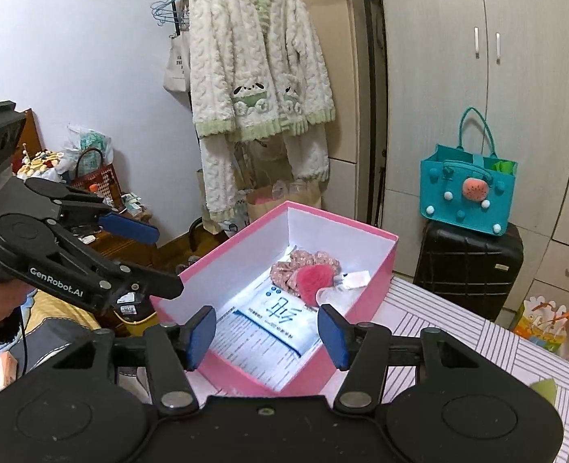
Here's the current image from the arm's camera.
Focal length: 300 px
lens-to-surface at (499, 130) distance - 738 millimeters.
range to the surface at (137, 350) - 89 millimeters.
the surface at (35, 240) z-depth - 129 millimeters.
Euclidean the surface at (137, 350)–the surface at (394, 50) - 1047 millimeters.
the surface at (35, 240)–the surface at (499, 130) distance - 1075 millimeters.
